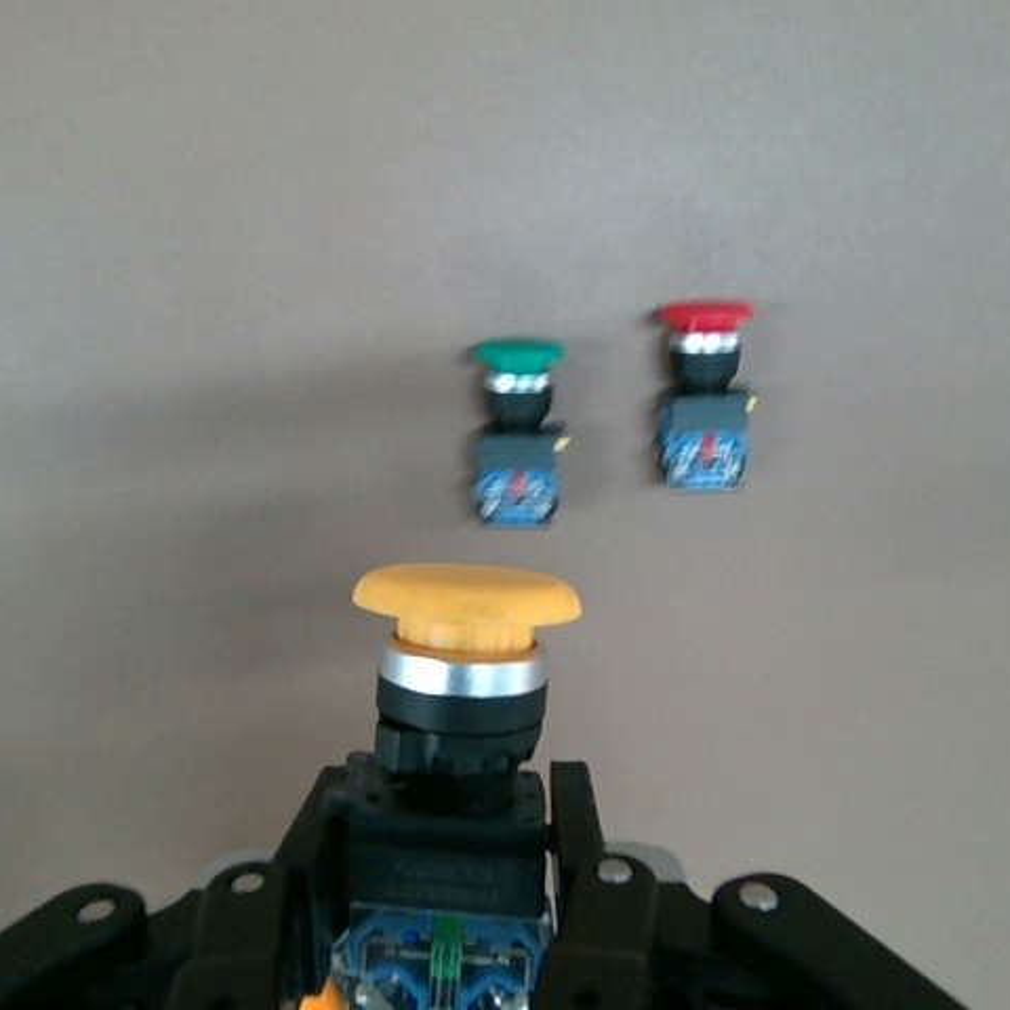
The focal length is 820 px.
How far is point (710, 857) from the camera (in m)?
0.435
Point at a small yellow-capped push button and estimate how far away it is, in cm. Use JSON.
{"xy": [480, 611], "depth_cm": 13.5}
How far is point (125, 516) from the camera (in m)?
0.385
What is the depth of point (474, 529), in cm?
38.5
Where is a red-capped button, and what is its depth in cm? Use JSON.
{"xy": [691, 316], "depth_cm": 33.4}
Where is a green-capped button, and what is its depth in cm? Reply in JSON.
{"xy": [512, 356], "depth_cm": 33.6}
